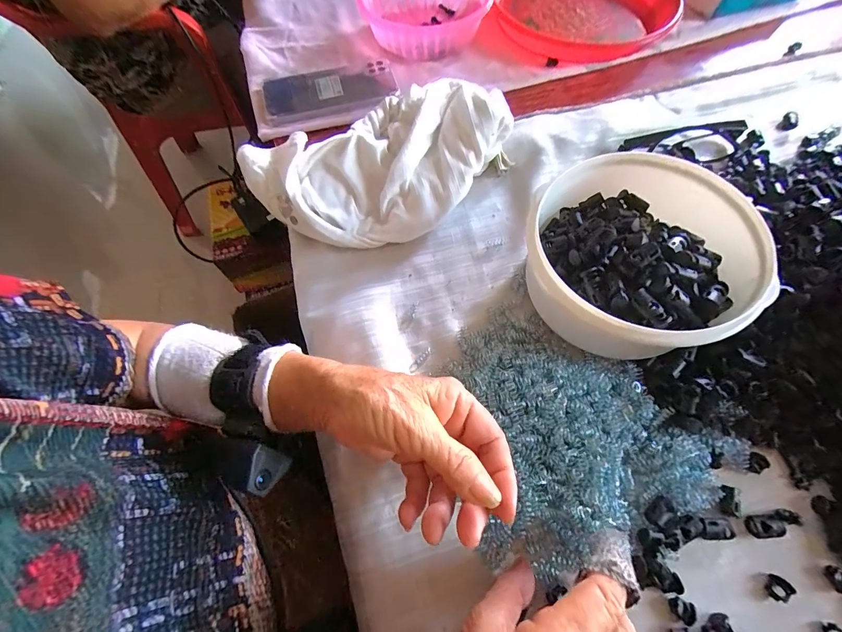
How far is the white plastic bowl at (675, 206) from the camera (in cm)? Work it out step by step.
Endpoints: (526, 255), (776, 255)
Actual span: about 20.5 cm
Span in the image = 776 - 526 = 250 px
Focal length: about 360 px
Distance = focal length * actual span / span in the image = 360 * 20.5 / 250 = 29.5 cm
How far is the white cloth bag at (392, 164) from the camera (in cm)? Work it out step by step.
Endpoints: (257, 200), (511, 112)
Actual span: about 27.5 cm
Span in the image = sqrt((511 - 257)^2 + (200 - 112)^2) = 269 px
Distance = focal length * actual span / span in the image = 360 * 27.5 / 269 = 36.8 cm
